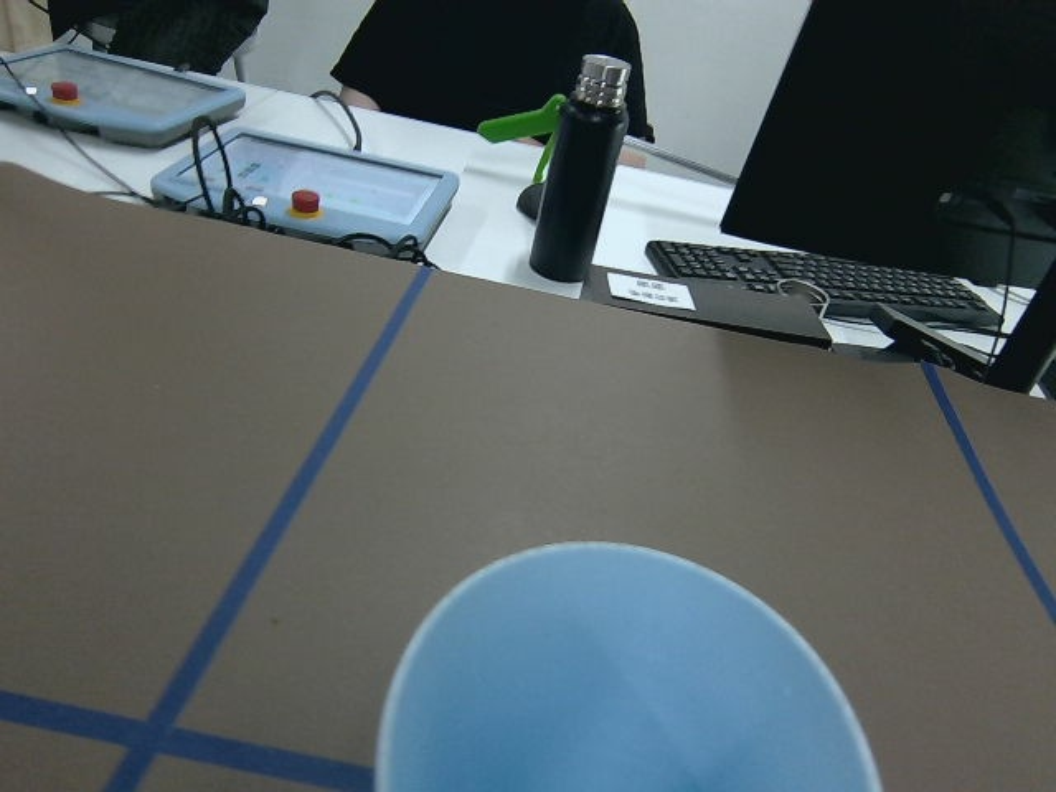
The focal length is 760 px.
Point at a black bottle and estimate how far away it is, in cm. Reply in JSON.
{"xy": [591, 127], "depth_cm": 75.7}
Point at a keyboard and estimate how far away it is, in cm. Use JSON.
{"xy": [855, 287], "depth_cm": 92.4}
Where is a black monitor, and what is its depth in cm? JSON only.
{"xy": [903, 152], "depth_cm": 62.9}
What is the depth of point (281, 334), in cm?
48.7
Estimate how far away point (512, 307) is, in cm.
56.8
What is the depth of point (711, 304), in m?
0.711
